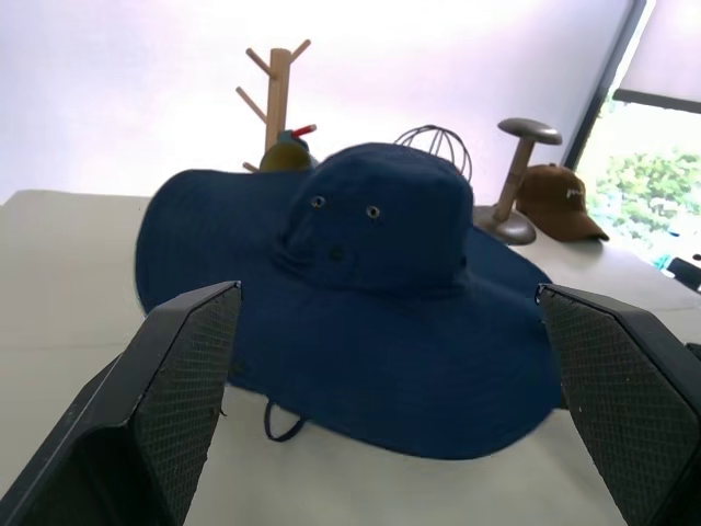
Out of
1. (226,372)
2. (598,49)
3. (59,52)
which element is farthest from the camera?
(598,49)

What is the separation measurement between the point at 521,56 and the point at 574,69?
13.7 centimetres

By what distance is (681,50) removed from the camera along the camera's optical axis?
81.3cm

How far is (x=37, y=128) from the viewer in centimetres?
69.9

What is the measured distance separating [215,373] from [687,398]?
0.080 metres

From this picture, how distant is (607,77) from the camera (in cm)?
90.4

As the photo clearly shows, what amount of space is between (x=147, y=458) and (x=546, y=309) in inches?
3.46

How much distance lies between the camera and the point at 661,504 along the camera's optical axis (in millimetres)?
65

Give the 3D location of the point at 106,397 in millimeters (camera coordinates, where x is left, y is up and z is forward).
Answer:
(35, -19, 61)

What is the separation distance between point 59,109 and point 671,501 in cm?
86.0

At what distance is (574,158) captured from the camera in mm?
1020

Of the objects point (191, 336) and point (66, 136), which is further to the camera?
point (66, 136)

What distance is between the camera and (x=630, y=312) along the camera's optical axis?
0.080m

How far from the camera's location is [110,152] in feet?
2.447

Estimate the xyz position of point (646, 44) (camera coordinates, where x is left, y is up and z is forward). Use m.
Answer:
(-0.578, 0.431, 0.829)

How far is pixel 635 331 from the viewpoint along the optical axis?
75 mm

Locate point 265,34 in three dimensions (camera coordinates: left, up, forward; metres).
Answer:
(0.138, 0.373, 0.692)

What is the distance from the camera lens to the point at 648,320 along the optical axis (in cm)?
7.8

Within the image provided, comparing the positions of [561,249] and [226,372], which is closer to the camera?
[226,372]

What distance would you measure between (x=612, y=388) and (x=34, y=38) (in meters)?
0.829

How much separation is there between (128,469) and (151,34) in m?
0.752

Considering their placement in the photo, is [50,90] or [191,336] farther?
[50,90]

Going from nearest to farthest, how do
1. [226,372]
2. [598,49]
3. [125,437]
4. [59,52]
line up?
[125,437] < [226,372] < [59,52] < [598,49]
